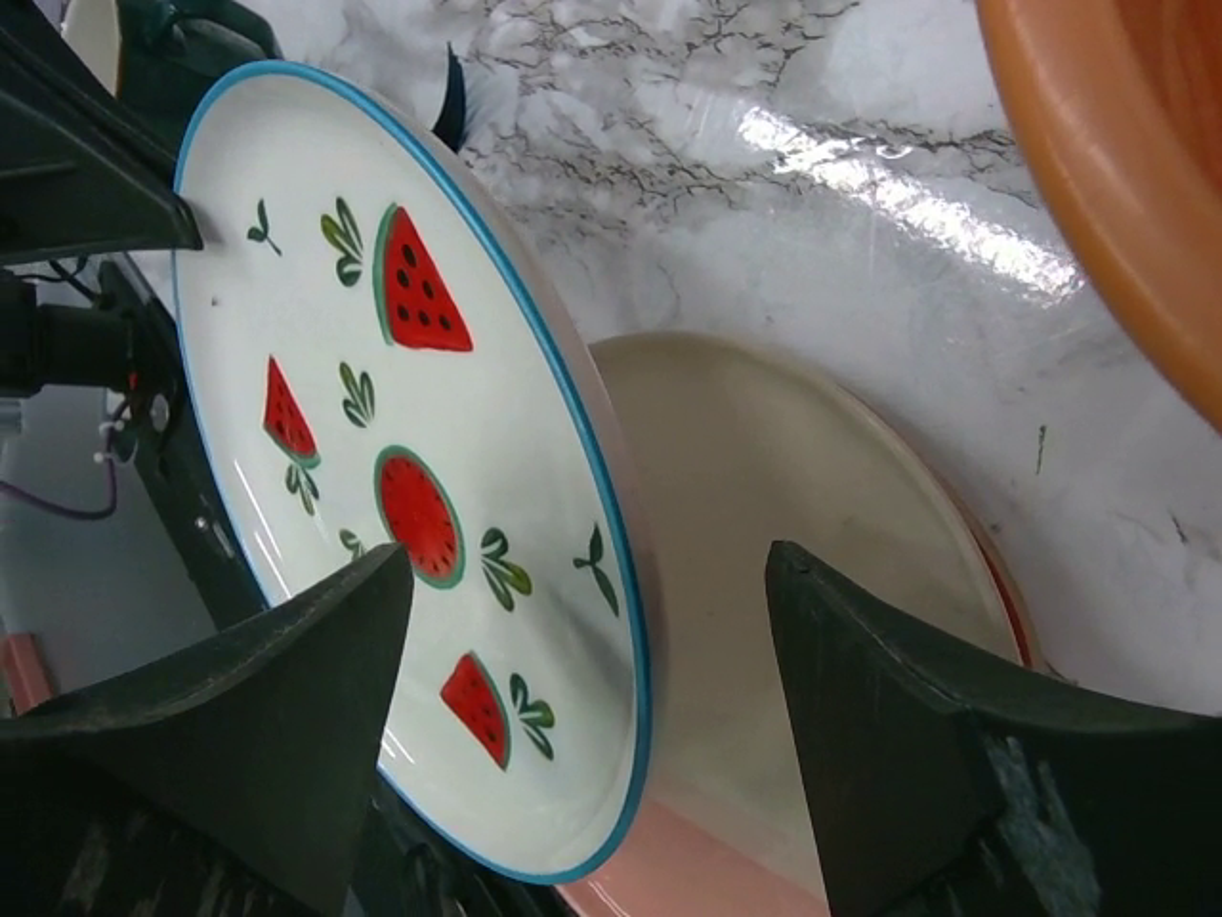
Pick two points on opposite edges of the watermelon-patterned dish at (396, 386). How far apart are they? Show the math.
Actual size ≈ 19.3 cm
Opposite edges: (256, 64), (587, 870)
Apparent size = √((587 - 256)² + (870 - 64)²) = 871 px
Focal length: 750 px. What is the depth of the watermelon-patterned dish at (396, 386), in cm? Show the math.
Depth = focal length × actual size / apparent size = 750 × 19.3 / 871 = 16.6 cm
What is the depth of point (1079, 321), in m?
0.199
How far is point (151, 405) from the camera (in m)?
0.585
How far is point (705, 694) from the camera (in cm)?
22.7
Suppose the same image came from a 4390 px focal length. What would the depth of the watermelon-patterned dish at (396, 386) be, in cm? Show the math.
Depth = focal length × actual size / apparent size = 4390 × 19.3 / 871 = 97.3 cm
